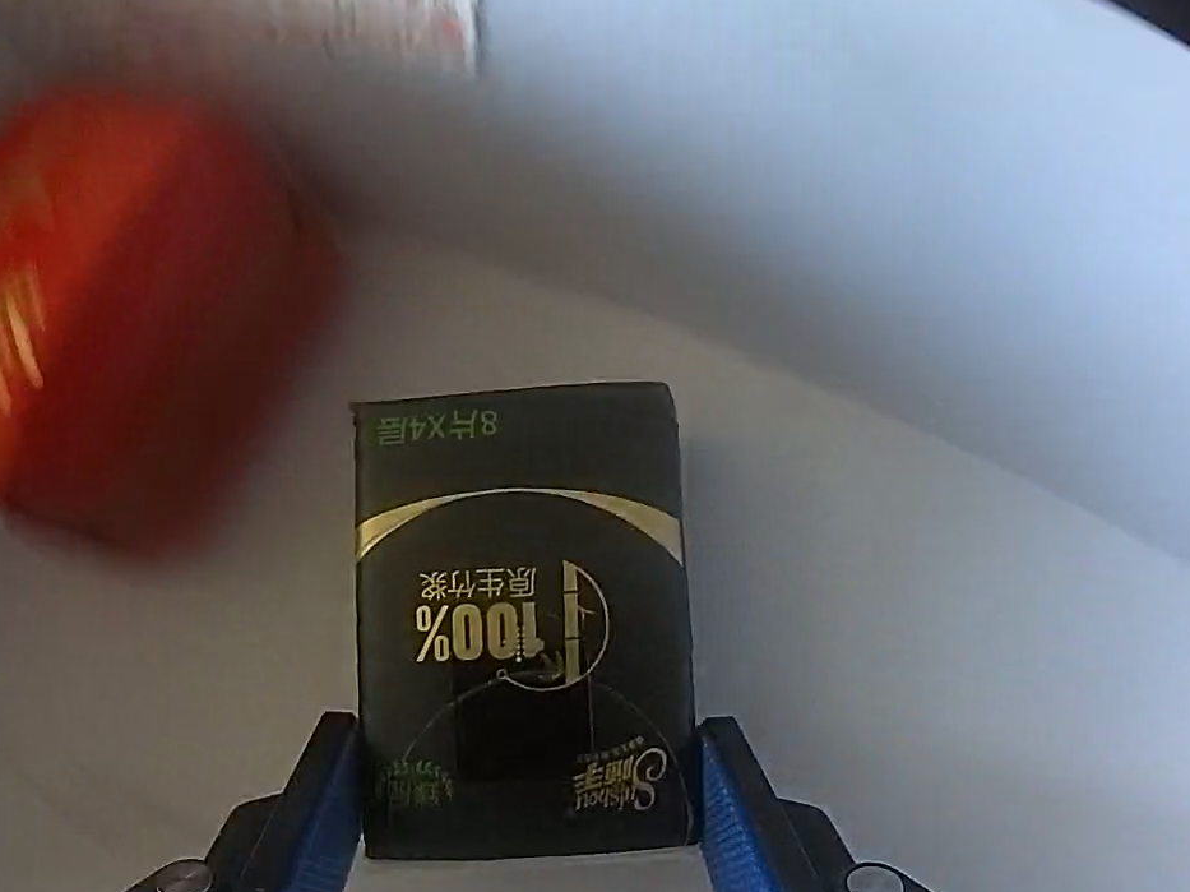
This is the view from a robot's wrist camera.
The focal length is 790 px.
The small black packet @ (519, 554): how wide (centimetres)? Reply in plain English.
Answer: To grasp the small black packet @ (519, 554), the gripper must open about 4.5 cm.
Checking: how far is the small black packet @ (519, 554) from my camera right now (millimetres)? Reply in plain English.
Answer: The distance from the camera to the small black packet @ (519, 554) is 108 mm.
